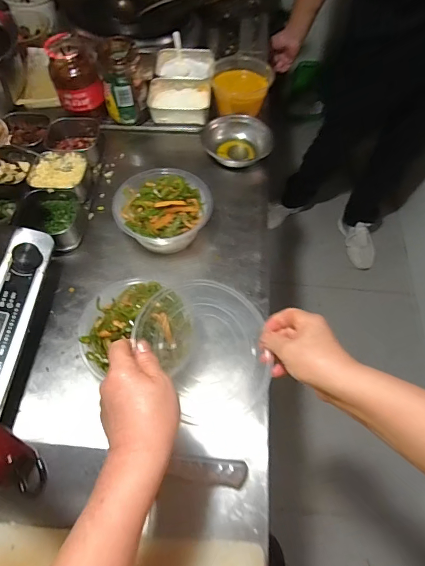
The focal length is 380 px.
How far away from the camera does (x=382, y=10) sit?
1.015 metres

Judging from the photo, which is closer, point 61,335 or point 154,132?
point 61,335

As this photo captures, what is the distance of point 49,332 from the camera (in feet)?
1.933

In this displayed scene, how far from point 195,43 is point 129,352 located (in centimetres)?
107.9

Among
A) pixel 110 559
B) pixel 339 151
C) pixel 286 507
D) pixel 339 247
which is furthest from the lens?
pixel 339 247

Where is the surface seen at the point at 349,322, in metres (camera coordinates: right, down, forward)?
(0.547, 0.159, 1.519)

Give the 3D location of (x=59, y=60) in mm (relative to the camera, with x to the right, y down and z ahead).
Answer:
(-303, -442, 753)

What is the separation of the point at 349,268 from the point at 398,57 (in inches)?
30.95

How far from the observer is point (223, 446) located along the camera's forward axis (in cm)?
51.0

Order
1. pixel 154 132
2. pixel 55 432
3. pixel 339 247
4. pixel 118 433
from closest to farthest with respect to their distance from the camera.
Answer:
1. pixel 118 433
2. pixel 55 432
3. pixel 154 132
4. pixel 339 247

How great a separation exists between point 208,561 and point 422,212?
1.502m

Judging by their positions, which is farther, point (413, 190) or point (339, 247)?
point (339, 247)

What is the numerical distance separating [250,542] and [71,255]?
518 millimetres

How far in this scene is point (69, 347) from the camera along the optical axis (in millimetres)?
582

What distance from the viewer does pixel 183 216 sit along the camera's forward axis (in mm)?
624

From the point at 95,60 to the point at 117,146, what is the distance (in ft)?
0.566

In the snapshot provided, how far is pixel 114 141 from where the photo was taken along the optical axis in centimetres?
86.6

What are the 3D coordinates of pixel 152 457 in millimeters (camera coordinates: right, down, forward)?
(-50, 146, 318)

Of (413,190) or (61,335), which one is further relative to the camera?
(413,190)

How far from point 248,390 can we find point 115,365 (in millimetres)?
249

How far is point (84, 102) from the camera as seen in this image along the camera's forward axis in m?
0.805

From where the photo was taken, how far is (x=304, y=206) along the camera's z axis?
1688 millimetres

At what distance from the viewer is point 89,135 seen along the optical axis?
32.67 inches
